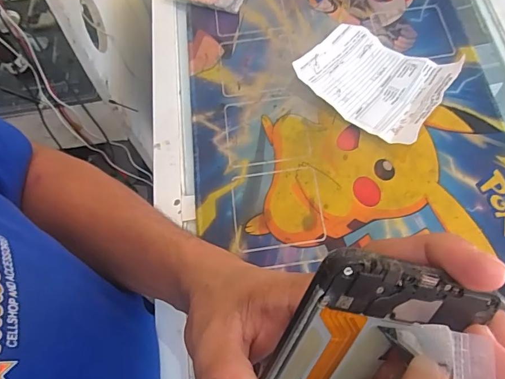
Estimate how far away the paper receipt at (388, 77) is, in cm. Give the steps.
Opposite edges: (312, 48), (435, 109)
Actual span ≈ 13.6 cm
Span in pixels = √((435 − 312)² + (109 − 48)²) = 137 px
Focal length ≈ 390 px
Depth = focal length × actual span ÷ span in pixels = 390 × 13.6 ÷ 137 = 38.7 cm
